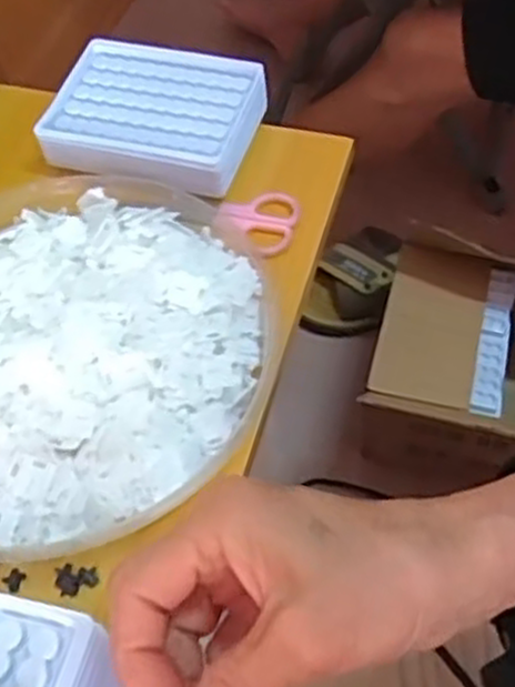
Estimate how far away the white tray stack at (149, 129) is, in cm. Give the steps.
Endpoints: (54, 97), (254, 137)
Real size ≈ 14.0 cm
Size in pixels = sqrt((254 - 54)^2 + (137 - 97)^2) = 204 px
Focal length ≈ 850 px
Depth = focal length * real size / size in pixels = 850 * 14.0 / 204 = 58.3 cm
